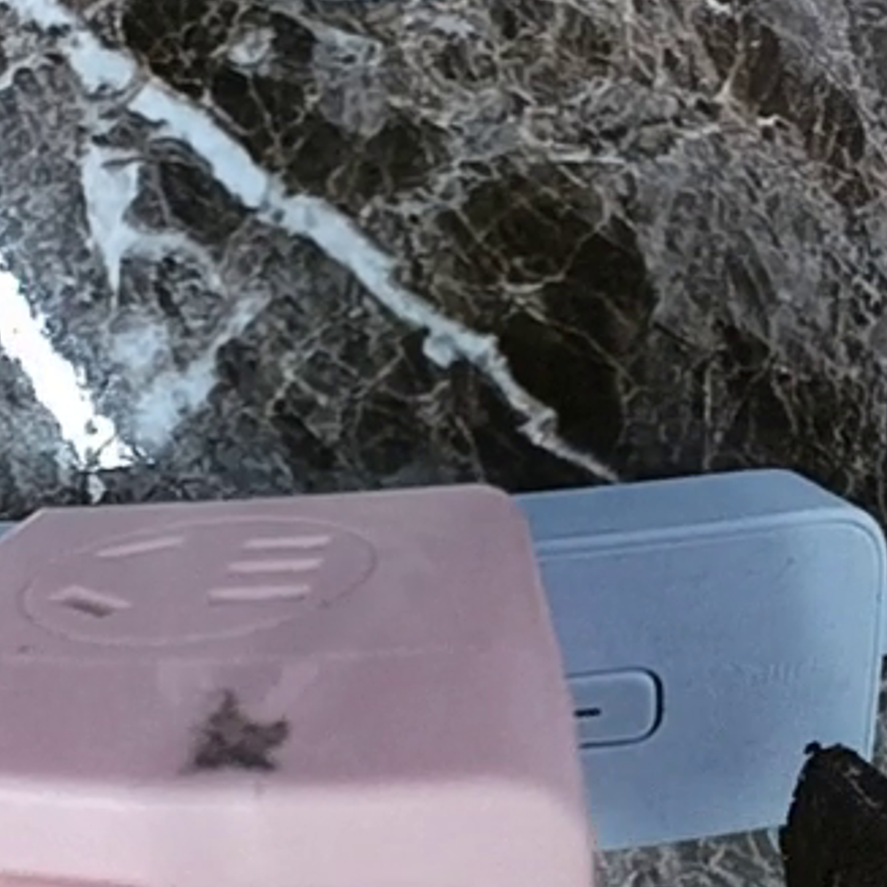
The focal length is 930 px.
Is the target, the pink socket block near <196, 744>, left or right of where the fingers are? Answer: Left.
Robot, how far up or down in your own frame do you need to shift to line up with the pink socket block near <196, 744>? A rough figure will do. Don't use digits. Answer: Up five centimetres.
